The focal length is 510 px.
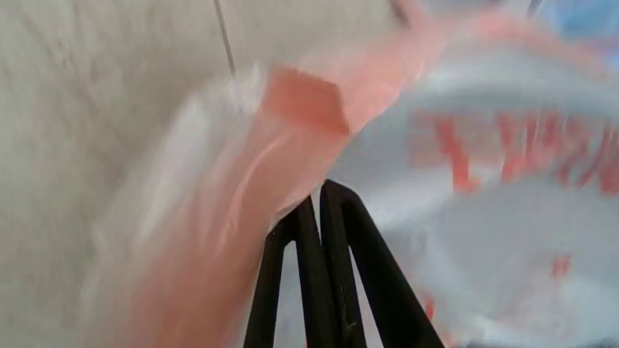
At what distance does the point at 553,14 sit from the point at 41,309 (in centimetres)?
48.3

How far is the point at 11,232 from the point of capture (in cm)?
35.1

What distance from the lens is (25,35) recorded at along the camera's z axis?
0.35 m

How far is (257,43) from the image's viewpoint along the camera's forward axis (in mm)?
427

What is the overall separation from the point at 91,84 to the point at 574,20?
0.40 metres

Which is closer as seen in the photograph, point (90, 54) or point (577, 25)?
point (90, 54)

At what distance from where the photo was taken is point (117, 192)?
38.2 cm

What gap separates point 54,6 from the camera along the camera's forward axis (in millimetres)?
362

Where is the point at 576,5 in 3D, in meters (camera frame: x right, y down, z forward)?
(0.225, -0.142, 0.460)

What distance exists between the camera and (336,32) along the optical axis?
457mm

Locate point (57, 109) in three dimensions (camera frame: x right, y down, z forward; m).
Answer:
(-0.184, -0.047, 0.364)

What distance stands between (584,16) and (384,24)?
16.6 centimetres

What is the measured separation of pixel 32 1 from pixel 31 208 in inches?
5.78

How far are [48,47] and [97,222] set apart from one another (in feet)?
0.43

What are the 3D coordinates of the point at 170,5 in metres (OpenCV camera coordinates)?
(-0.108, -0.129, 0.397)

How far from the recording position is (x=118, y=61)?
381 millimetres

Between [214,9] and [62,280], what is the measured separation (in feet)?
0.79

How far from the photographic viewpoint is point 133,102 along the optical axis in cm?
38.7

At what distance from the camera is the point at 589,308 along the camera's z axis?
18.2 cm
